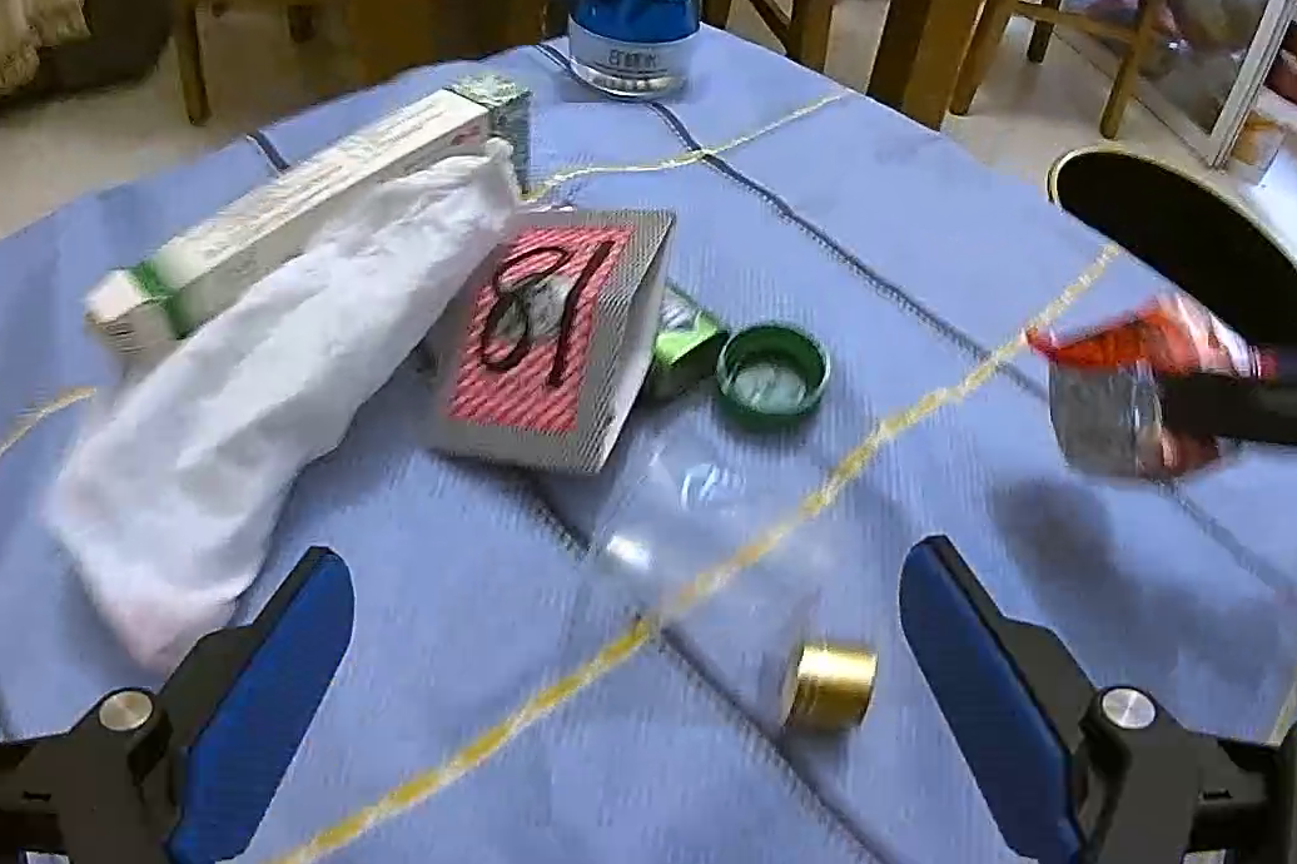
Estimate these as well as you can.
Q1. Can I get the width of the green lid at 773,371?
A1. 3.5 cm

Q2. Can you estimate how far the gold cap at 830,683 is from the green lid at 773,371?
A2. 10.6 cm

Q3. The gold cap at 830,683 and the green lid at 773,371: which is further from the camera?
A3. The green lid

